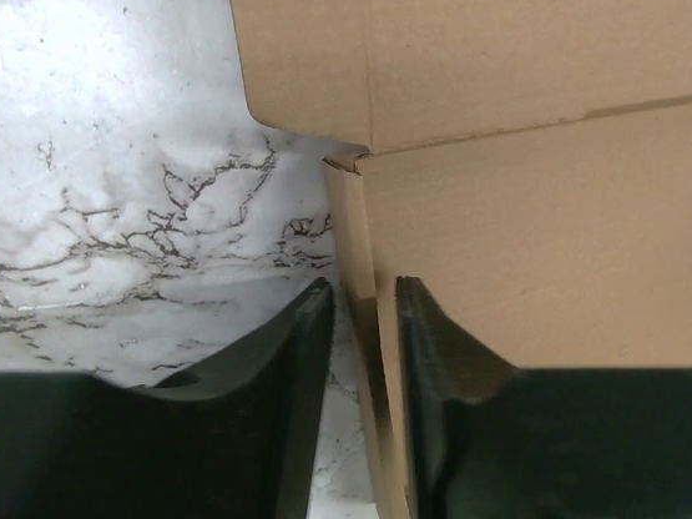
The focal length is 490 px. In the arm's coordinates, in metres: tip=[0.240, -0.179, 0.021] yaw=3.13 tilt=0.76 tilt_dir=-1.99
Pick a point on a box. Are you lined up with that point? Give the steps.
Box: at (551, 85)
Spot straight below the gripper: (364, 286)
Offset right in the image: about 0.048 m
Offset up in the image: about 0.059 m
Image right, in the arm's axes = (cos(yaw), sin(yaw)) = (cos(3.13), sin(3.13)) = (-1.000, 0.012)
Image up, in the arm's axes = (-sin(yaw), cos(yaw)) = (-0.012, -1.000)
Move = offset right * image right + offset up * image up = 0.048 * (-1.000, 0.012) + 0.059 * (-0.012, -1.000) = (-0.049, -0.058) m
New position = tip + move = (0.240, -0.179) + (-0.049, -0.058) = (0.191, -0.237) m
Distance to move = sqrt((-0.049)^2 + (-0.058)^2) = 0.076 m
Lined up (within 0.02 m)? 0.076 >= 0.02, so no
